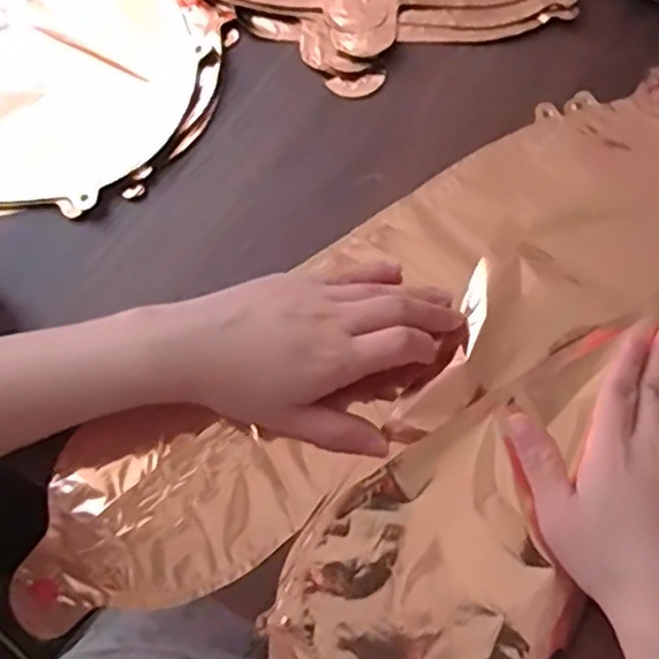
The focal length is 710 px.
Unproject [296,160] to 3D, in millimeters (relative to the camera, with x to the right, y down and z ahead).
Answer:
(-18, -100, 431)

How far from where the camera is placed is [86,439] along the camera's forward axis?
0.390 meters

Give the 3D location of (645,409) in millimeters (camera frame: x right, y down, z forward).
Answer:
(157, 40, 334)

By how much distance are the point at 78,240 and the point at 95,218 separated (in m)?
0.015

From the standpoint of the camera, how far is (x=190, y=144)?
0.435 metres

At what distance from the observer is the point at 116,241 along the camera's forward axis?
42.5 cm

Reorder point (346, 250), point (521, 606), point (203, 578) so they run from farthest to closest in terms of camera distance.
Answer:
point (346, 250), point (203, 578), point (521, 606)

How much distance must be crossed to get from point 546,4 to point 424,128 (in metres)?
0.114

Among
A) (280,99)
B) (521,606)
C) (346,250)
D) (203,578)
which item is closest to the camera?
(521,606)

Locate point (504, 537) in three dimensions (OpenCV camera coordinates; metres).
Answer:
(0.085, 0.101, 0.337)

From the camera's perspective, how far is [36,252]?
0.425m

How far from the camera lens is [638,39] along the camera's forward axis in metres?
0.422

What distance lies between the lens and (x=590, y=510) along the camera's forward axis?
314 mm

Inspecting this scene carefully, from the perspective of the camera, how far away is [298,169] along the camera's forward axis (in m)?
0.430

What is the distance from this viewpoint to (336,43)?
17.37 inches

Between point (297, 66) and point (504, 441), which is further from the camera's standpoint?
point (297, 66)

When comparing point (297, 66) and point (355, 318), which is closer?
point (355, 318)

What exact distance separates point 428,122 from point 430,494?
0.224 m

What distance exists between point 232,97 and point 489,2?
17.2 centimetres

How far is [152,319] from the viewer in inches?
13.83

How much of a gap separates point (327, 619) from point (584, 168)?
0.284 meters

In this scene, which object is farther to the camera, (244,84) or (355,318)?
(244,84)

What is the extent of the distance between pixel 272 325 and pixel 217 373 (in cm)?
3.4
